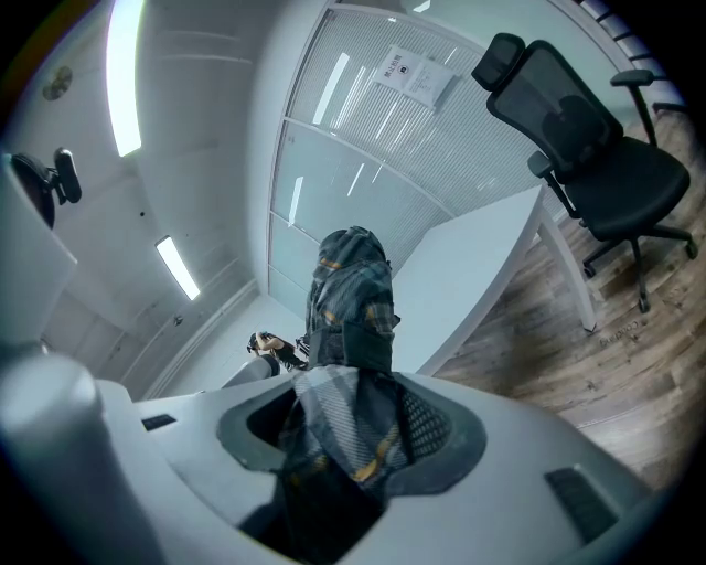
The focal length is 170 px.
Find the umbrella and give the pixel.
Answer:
(351, 332)

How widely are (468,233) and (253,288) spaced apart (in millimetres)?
3509

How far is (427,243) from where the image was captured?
1019 mm

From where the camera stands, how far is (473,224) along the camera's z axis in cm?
59.1

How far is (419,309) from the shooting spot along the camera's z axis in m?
0.591

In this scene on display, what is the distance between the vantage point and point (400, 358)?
478 millimetres

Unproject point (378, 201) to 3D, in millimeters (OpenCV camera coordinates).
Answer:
(198, -670, 1275)

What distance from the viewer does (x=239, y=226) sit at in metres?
2.146

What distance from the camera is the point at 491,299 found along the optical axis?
33.4cm

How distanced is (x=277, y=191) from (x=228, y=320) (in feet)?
8.644

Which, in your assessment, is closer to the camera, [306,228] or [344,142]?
[344,142]

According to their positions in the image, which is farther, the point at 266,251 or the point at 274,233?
the point at 266,251

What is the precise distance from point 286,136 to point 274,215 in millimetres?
904

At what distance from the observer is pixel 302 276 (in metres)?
2.331

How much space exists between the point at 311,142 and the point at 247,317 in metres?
3.079

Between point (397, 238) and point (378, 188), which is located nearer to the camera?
point (378, 188)

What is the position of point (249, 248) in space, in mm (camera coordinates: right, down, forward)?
(-1684, -553, 2394)

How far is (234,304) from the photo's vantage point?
2.688 meters
